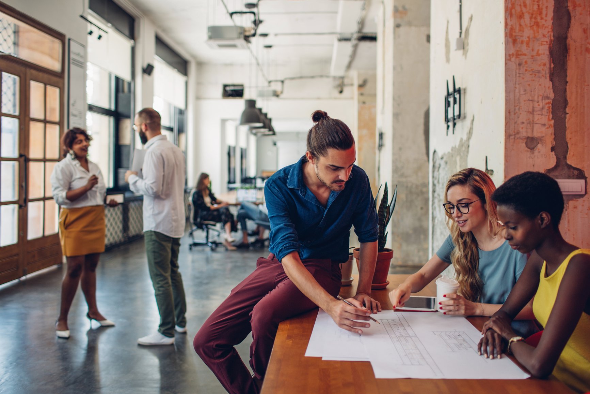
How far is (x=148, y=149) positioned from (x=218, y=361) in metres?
1.72

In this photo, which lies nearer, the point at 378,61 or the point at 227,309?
the point at 227,309

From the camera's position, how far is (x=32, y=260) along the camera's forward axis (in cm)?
462

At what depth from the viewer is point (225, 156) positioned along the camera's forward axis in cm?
1152

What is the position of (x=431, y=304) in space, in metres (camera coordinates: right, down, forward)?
(0.45, 0.36, 1.45)

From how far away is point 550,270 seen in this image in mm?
1101

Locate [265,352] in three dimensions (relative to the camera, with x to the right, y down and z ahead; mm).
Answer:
(-95, 489, 1375)

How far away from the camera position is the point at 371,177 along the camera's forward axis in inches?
390

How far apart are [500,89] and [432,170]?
4.73 feet

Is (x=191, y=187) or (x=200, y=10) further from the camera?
(x=191, y=187)

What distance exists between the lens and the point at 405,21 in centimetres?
485

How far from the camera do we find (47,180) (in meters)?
4.87

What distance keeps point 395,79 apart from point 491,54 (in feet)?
9.33

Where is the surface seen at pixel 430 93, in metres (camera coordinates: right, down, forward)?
(1.05, -0.80, 3.36)

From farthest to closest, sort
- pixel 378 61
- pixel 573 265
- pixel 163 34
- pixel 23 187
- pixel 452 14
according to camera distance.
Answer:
pixel 163 34
pixel 378 61
pixel 23 187
pixel 452 14
pixel 573 265

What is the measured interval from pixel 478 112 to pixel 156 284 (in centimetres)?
216

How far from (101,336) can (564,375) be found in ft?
9.22

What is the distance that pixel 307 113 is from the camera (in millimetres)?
11117

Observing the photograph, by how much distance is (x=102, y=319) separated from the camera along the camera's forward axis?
3176 millimetres

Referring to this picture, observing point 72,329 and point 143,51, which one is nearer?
point 72,329

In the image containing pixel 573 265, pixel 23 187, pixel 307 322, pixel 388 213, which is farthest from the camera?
pixel 23 187

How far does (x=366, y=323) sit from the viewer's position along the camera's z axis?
1201mm

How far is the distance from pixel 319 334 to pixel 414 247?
4.17m
